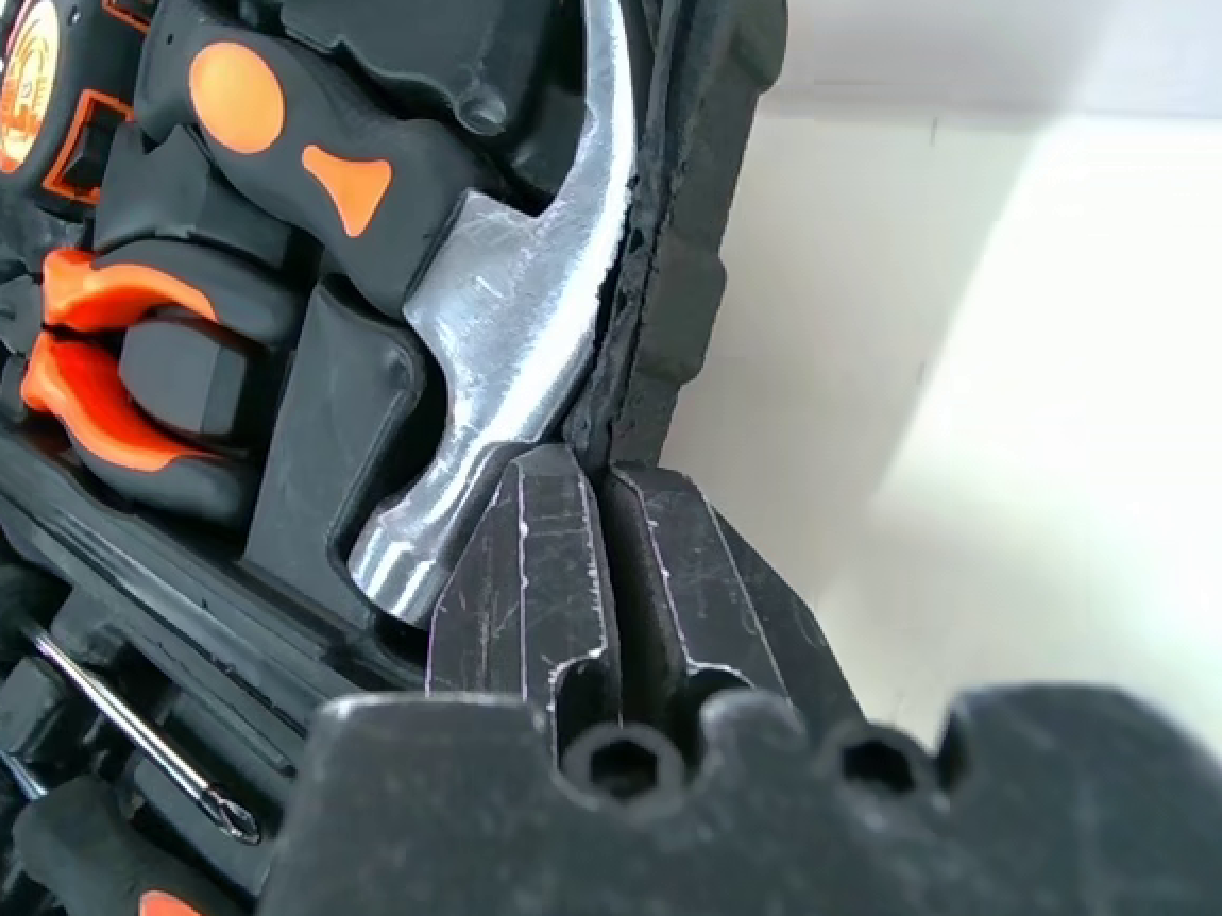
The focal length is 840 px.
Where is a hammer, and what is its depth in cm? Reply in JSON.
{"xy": [502, 355], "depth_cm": 11.1}
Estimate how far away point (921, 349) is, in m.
0.15
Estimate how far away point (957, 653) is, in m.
0.13
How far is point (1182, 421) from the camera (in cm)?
12.9
